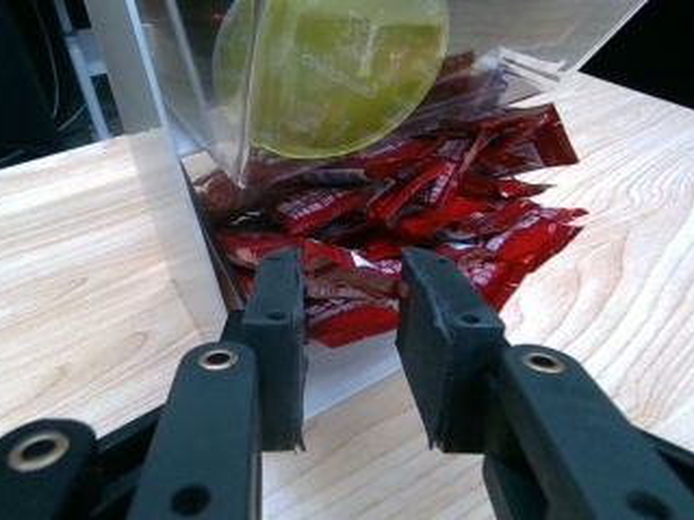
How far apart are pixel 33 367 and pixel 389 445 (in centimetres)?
18.2

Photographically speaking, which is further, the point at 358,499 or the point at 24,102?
the point at 24,102

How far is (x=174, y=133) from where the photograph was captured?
0.446 feet

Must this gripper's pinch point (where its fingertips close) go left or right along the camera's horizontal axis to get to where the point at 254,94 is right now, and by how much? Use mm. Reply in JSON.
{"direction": "left", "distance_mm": 20}

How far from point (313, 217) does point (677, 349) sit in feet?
0.719

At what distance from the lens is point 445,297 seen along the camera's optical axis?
8.6cm

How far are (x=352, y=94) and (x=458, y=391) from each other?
73mm

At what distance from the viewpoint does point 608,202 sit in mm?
347

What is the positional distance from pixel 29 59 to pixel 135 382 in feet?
4.570

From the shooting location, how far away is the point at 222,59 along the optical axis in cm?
9.7

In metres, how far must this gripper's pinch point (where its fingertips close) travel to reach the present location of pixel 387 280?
0.024

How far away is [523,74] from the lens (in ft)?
0.476

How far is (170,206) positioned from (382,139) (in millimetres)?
92

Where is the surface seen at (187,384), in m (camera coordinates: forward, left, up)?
(0.063, 0.022, -0.017)

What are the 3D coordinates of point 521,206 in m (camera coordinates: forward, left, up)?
(0.185, -0.066, 0.020)

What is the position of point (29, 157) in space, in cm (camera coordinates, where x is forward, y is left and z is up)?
(145.4, 104.4, 33.9)

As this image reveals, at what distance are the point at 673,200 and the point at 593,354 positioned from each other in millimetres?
172

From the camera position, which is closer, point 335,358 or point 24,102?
point 335,358

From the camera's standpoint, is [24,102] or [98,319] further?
[24,102]

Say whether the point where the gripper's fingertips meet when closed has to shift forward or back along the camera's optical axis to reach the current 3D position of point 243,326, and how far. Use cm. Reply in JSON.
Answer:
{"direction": "back", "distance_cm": 3.9}

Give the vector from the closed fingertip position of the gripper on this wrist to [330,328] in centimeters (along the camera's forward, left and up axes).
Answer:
(1.1, 0.4, -1.1)

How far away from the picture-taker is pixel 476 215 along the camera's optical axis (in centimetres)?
15.9

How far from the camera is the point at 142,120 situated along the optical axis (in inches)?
6.30

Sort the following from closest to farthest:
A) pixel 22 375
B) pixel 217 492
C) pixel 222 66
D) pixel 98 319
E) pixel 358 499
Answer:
pixel 217 492 < pixel 222 66 < pixel 358 499 < pixel 22 375 < pixel 98 319

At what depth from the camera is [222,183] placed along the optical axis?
0.454ft

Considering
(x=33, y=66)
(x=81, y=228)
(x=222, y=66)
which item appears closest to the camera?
(x=222, y=66)

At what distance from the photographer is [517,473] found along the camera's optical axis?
71 millimetres
